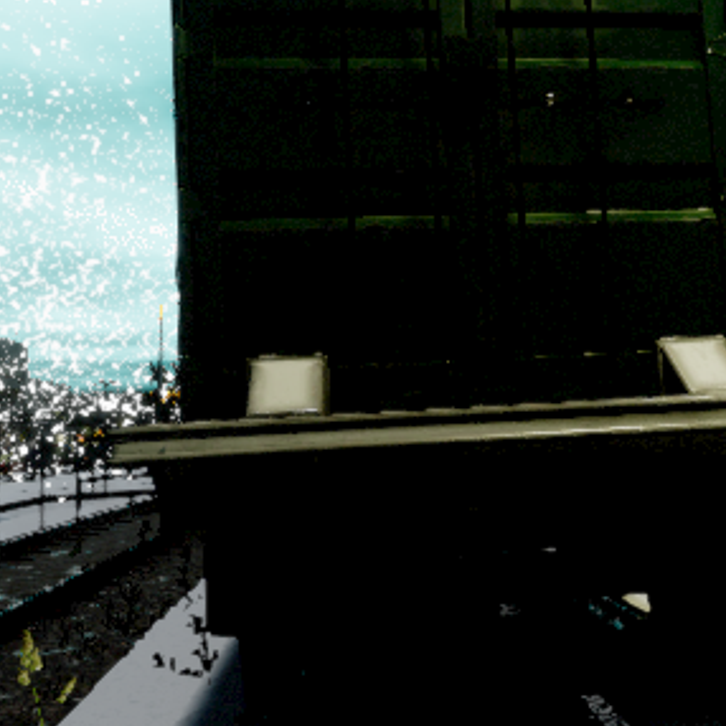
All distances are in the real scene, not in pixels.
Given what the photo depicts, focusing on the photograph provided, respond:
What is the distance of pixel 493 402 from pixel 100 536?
11.8 metres

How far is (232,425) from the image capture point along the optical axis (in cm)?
296

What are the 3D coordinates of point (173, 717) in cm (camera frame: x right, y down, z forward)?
(-92, 177, 421)

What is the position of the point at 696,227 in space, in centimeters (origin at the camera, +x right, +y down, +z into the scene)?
(153, -62, 354)

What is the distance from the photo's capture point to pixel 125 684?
16.8ft

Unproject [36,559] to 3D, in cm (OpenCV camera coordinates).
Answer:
(-426, 262, 1144)

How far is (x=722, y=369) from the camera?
10.3 ft

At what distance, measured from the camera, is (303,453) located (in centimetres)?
295

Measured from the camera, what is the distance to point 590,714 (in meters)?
3.65

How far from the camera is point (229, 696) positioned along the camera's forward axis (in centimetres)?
433

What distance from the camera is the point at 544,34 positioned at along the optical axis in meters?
3.65

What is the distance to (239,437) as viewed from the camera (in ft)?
9.74

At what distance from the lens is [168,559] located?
10.3 meters

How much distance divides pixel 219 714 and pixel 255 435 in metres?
1.84
